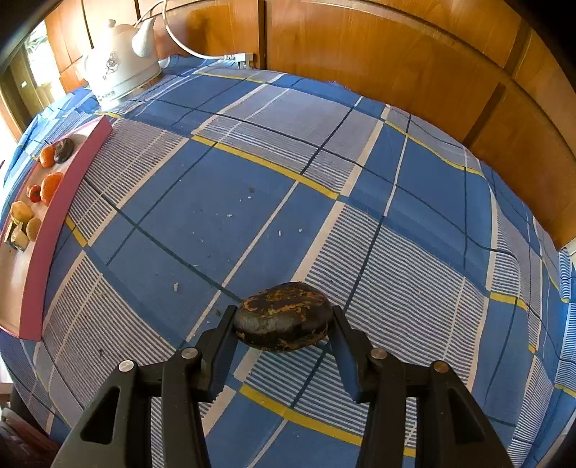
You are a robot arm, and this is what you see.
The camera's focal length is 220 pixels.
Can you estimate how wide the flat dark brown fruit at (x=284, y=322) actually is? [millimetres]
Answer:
about 49mm
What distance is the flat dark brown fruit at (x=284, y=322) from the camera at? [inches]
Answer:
about 3.8in
